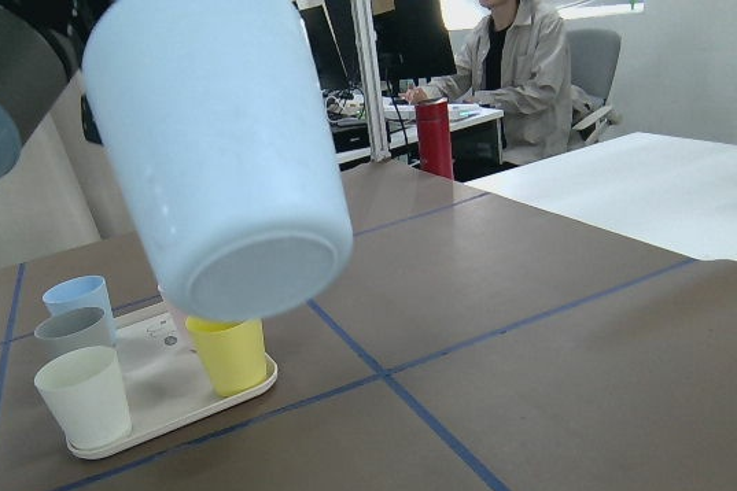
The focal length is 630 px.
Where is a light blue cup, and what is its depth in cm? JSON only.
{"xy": [83, 291], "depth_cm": 79.8}
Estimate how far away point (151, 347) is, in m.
0.788
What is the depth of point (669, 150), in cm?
142.4
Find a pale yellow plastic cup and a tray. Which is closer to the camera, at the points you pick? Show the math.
Pale yellow plastic cup: at (229, 346), depth ≈ 61.1 cm
Tray: at (170, 394), depth ≈ 68.0 cm
Depths: 61.1 < 68.0
Closer: pale yellow plastic cup
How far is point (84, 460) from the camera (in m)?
0.603
